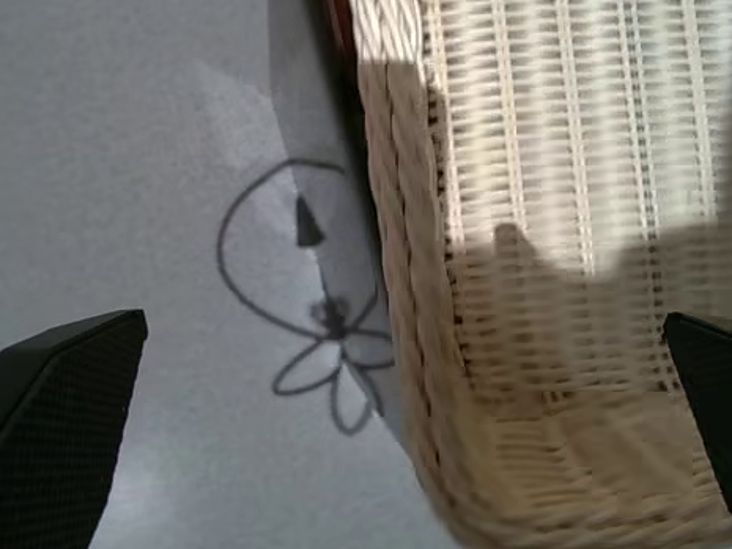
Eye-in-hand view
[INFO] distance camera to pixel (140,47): 58.4 cm
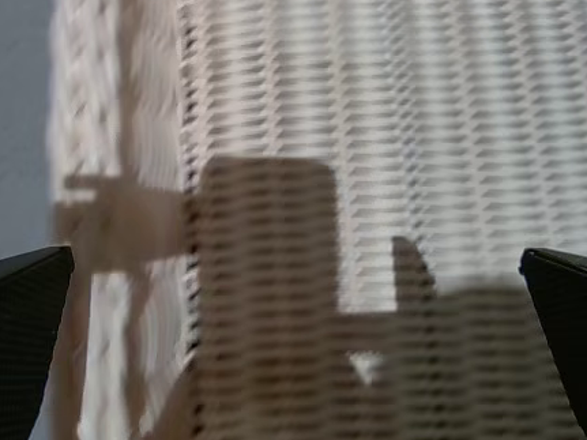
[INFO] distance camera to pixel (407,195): 20.2 cm
